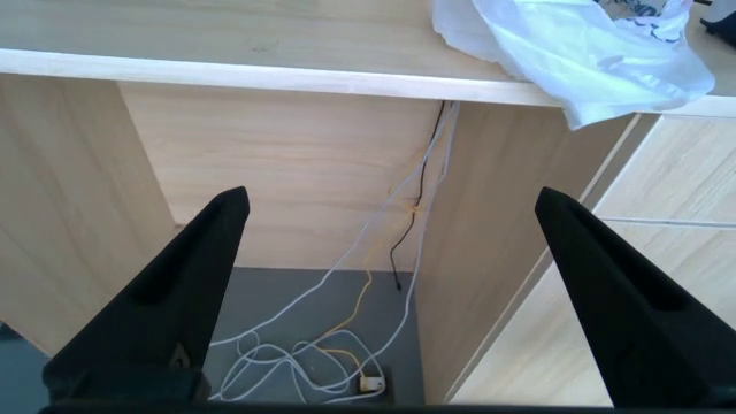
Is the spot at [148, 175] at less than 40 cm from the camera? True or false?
false
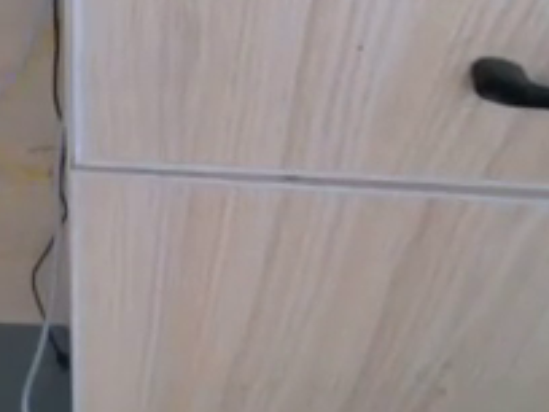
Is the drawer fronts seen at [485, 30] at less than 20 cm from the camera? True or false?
false
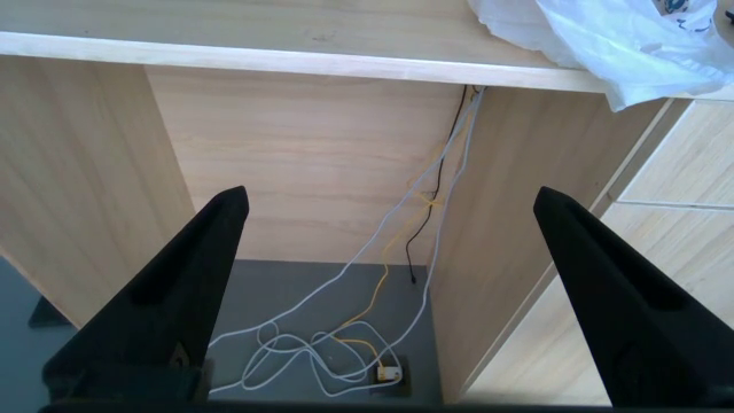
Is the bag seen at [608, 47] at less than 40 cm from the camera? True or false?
true
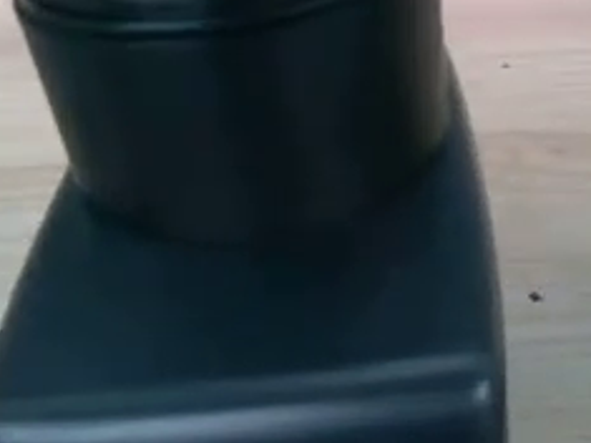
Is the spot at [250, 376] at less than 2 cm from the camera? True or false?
false
